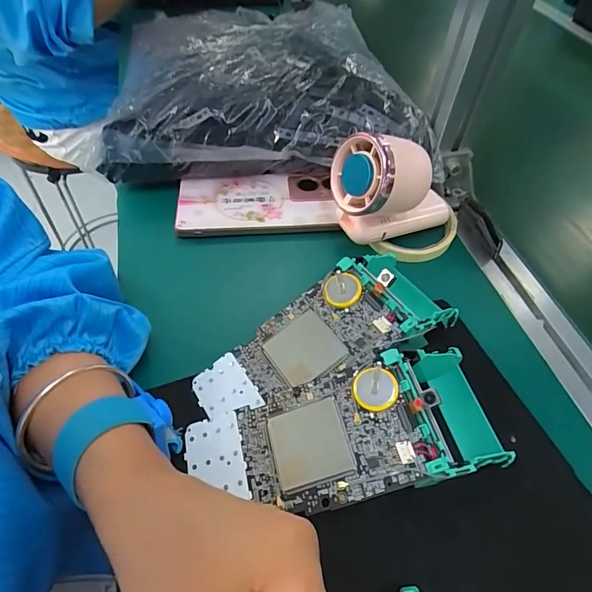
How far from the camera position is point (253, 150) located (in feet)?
1.18

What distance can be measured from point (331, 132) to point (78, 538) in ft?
1.19

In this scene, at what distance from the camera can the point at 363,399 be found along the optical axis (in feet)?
0.74

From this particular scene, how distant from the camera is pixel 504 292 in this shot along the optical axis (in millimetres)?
341

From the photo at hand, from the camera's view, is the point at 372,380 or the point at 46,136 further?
the point at 46,136

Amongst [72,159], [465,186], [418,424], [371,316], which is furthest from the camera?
[72,159]

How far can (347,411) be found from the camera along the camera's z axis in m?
0.23

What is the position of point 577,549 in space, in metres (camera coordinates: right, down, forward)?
(0.150, 0.135, 0.219)

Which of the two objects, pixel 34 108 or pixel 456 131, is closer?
pixel 456 131

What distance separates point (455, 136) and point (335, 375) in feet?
0.91

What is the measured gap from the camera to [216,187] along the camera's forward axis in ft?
1.27

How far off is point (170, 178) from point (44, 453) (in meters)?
0.26

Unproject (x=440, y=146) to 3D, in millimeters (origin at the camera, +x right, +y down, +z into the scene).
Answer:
(135, -140, 384)

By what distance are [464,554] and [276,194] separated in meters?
0.31

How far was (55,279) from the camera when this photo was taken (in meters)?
0.23

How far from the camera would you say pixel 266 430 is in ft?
0.77

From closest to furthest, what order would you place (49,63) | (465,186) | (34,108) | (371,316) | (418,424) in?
(418,424), (371,316), (465,186), (49,63), (34,108)

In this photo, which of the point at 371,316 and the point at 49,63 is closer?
the point at 371,316

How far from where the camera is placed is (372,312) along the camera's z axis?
0.839 ft

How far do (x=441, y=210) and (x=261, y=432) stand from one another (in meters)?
0.26

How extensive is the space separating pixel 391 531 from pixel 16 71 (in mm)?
837

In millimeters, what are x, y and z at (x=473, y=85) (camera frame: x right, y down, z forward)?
(152, -180, 353)

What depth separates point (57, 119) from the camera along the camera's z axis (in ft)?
2.45
